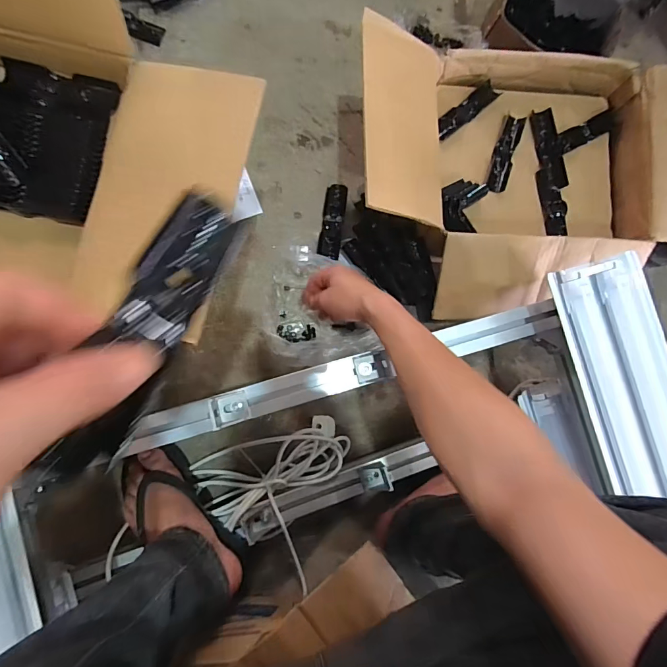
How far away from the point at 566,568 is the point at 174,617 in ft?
1.178

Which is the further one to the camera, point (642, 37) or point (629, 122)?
point (642, 37)

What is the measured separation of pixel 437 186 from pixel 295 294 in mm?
272

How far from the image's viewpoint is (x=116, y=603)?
1.176ft

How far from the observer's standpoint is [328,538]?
62.4 cm

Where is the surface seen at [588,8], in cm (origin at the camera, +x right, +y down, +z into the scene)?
(45.2, -57.7, 70.7)

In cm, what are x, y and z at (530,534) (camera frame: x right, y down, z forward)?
(12.9, 13.2, 26.2)

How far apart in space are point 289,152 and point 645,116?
1.831 feet

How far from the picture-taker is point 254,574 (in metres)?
0.630

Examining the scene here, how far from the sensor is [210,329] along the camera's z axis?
64.0 cm

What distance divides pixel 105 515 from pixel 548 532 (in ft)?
1.976

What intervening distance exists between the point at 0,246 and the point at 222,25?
0.525 metres

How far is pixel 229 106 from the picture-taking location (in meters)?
0.368

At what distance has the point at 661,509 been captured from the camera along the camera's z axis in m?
0.278

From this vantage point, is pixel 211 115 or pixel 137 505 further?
pixel 137 505

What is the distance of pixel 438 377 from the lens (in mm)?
353

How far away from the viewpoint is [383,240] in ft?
2.073

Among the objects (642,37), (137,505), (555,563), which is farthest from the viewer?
(642,37)

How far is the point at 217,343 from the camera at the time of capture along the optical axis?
2.090ft

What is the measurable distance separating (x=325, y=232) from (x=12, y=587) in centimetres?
59.3

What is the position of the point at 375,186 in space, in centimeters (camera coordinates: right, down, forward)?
(5.1, -17.9, 48.4)

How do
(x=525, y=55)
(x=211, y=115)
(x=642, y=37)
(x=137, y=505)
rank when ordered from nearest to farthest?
1. (x=211, y=115)
2. (x=137, y=505)
3. (x=525, y=55)
4. (x=642, y=37)
